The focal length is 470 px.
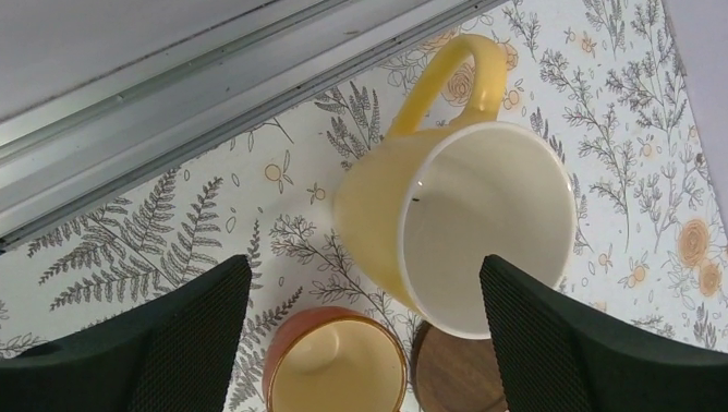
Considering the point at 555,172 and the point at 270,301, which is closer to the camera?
the point at 555,172

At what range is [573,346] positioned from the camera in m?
0.082

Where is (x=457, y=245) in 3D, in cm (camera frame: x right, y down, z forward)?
(4.7, 2.0, 23.3)

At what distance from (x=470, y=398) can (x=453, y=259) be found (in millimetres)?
119

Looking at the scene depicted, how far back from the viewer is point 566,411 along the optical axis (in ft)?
0.282

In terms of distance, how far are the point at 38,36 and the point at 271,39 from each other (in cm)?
11.1

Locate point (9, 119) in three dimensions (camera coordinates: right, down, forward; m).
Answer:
(-0.165, -0.040, 0.219)

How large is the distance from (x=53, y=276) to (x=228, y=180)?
86 millimetres

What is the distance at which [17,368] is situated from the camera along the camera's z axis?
0.171 ft

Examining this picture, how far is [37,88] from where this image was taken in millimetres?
223

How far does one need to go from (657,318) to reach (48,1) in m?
0.450

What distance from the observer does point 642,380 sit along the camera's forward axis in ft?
0.203

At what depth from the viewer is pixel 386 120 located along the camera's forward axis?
263 millimetres

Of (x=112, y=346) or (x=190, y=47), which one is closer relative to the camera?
(x=112, y=346)

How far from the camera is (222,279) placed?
0.121m

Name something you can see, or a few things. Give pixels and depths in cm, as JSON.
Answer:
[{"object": "yellow cup", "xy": [476, 218], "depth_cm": 22.9}]

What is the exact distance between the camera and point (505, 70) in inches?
6.90

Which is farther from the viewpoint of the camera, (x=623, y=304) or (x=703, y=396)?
(x=623, y=304)
